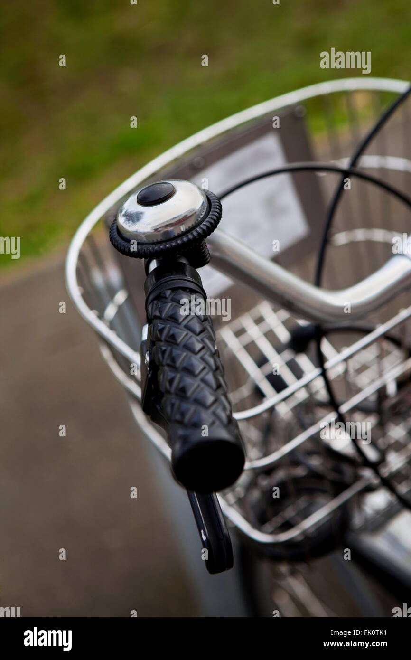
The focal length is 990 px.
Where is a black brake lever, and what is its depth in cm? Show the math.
Location: (211, 532)
Edge pixels: (201, 493), (223, 571)
Size in the image = sqrt((223 - 201)**2 + (571 - 493)**2) = 81 px
True size ~ 3.9 cm
Depth = focal length * true size / size in the image = 990 * 3.9 / 81 = 47.7 cm
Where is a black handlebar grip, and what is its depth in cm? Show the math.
Location: (187, 382)
Edge pixels: (163, 262), (211, 490)
Size in the image = sqrt((211 - 163)**2 + (490 - 262)**2) = 233 px
True size ~ 10.4 cm
Depth = focal length * true size / size in the image = 990 * 10.4 / 233 = 44.2 cm
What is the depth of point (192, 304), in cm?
46.8
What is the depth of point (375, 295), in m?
0.611
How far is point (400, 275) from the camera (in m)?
0.614
